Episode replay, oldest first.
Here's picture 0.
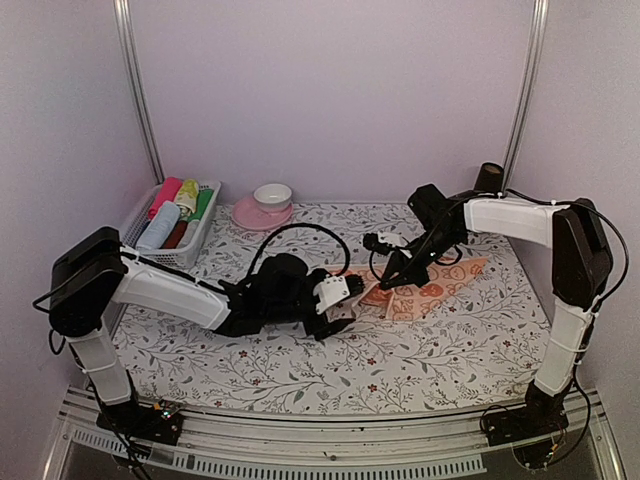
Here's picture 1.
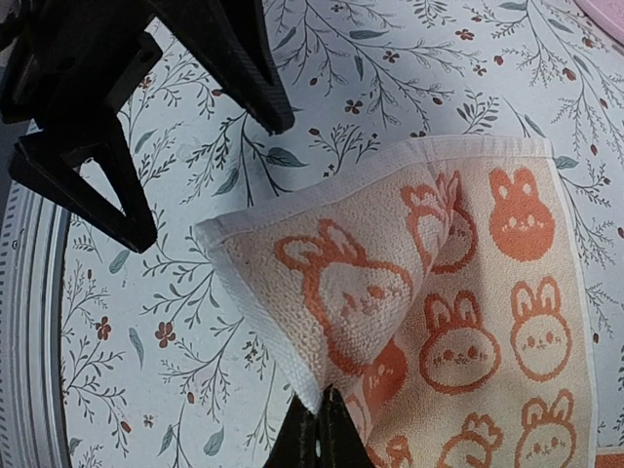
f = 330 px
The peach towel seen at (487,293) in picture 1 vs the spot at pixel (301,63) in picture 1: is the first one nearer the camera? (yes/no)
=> Yes.
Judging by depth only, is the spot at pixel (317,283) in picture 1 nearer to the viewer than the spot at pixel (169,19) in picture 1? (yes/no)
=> No.
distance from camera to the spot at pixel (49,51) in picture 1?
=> Maybe 76 mm.
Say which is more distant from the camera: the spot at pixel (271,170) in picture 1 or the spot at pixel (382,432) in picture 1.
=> The spot at pixel (271,170) in picture 1 lies farther out.
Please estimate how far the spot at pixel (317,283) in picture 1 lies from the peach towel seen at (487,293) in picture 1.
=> About 136 mm apart.
